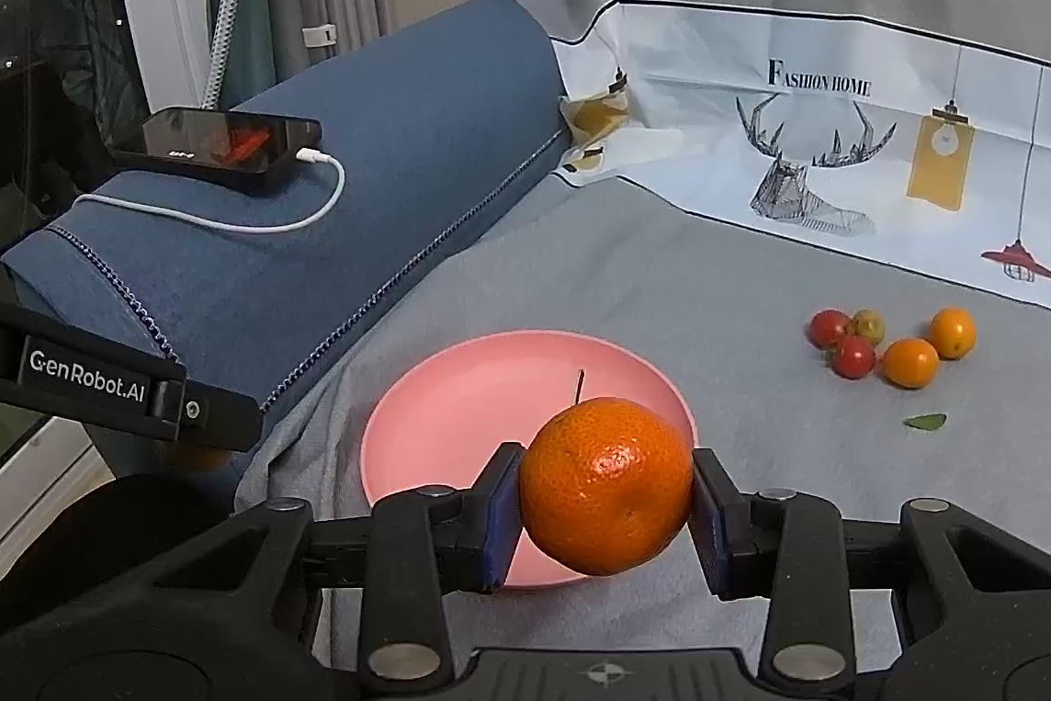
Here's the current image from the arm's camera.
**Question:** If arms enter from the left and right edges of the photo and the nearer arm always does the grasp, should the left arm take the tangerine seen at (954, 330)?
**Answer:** No

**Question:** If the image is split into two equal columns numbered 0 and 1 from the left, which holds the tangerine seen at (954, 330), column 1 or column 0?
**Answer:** Column 1

